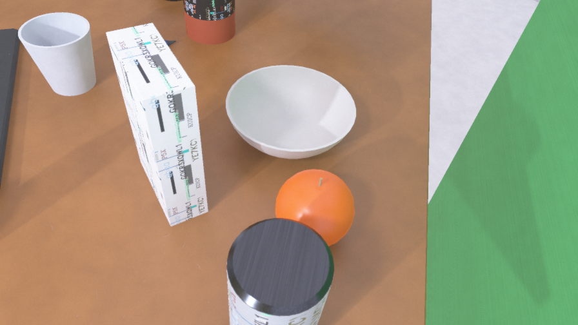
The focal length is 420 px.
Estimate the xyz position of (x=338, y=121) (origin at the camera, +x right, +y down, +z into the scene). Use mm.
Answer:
(61, -50, 518)

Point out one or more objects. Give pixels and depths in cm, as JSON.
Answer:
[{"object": "box", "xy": [162, 119], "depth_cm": 32.5}, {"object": "can", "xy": [278, 274], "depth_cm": 28.1}, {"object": "cup", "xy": [62, 60], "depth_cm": 49.5}, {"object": "bowl", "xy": [290, 111], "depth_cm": 55.0}]

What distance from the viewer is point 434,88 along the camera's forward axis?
1.98 metres

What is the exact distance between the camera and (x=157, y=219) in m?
0.43

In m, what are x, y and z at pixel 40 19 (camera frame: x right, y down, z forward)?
(-0.304, -0.175, 0.518)

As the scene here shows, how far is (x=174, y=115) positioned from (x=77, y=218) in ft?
0.59

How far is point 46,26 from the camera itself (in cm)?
52.6

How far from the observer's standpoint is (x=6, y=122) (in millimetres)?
490

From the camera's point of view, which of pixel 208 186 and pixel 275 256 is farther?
pixel 208 186

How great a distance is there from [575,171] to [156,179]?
56.5 centimetres

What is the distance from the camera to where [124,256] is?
1.314 feet

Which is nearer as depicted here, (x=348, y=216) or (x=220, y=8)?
(x=348, y=216)

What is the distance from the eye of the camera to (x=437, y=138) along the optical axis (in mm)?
1754

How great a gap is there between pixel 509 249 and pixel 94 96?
2.317 ft

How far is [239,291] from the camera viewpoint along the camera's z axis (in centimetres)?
27.4

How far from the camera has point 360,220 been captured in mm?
450

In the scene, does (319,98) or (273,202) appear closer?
(273,202)

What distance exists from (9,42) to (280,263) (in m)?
0.54
